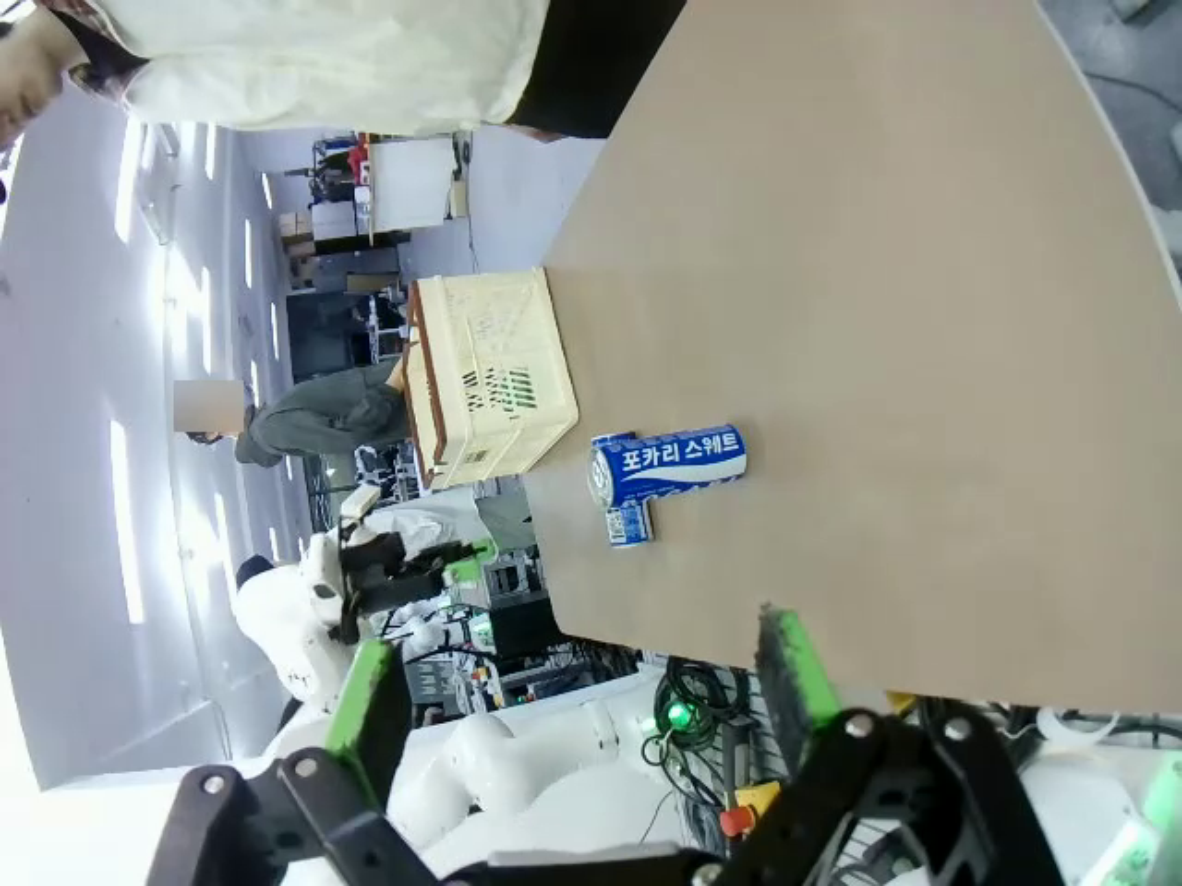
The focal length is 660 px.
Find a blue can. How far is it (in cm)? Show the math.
Location: (634, 471)
Edge pixels: (590, 479), (745, 445)
Span in the image = sqrt((745 - 590)^2 + (479 - 445)^2) = 159 px
Actual span: about 13.8 cm
Depth = focal length * actual span / span in the image = 660 * 13.8 / 159 = 57.3 cm
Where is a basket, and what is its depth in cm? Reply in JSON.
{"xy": [490, 395], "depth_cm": 91.7}
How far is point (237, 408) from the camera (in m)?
2.072
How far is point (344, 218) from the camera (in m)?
4.962
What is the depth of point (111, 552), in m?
2.586
